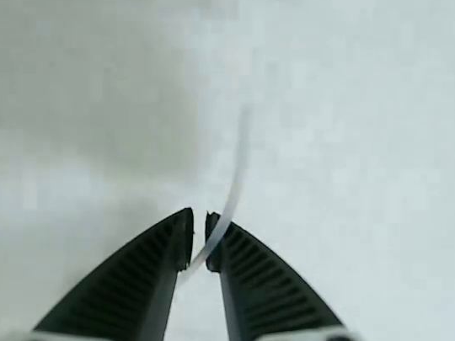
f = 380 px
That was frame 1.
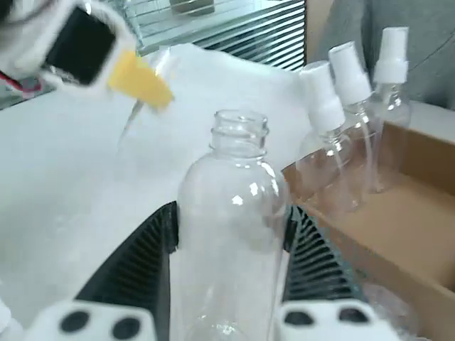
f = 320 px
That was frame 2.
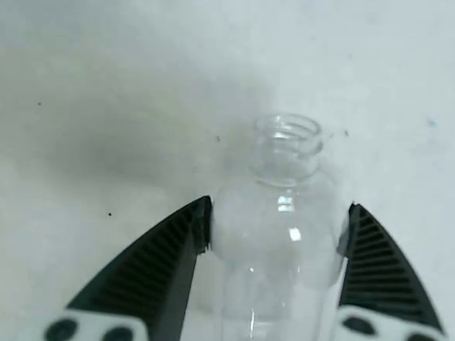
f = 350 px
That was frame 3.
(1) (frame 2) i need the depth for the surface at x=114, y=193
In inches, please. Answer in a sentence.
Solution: The camera's distance to the surface at x=114, y=193 comes out to 13.9 inches.
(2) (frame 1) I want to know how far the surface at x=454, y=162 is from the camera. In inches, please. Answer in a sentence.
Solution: From where the picture was taken, the surface at x=454, y=162 is about 6.7 inches away.
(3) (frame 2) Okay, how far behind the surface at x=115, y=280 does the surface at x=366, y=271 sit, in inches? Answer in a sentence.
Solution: With the surface at x=115, y=280 set to zero depth, the surface at x=366, y=271 sits at 5.4 inches.
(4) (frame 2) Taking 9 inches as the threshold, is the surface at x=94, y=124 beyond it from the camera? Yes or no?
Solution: Yes.
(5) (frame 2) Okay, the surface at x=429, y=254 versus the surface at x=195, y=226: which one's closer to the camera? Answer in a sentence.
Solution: Between the surface at x=429, y=254 and the surface at x=195, y=226, the one more in the foreground is the surface at x=195, y=226.
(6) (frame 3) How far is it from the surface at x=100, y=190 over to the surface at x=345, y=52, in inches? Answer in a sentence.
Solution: In the real scene, the surface at x=100, y=190 and the surface at x=345, y=52 are separated by 4.0 inches, point to point.
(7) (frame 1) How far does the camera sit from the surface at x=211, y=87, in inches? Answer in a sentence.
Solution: The camera sees the surface at x=211, y=87 at a depth of 5.7 inches.
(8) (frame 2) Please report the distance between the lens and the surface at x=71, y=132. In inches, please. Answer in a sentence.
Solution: The camera is separated from the surface at x=71, y=132 by 18.5 inches.
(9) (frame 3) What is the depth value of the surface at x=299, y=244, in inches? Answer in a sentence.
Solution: The distance from the camera to the surface at x=299, y=244 is 5.4 inches.
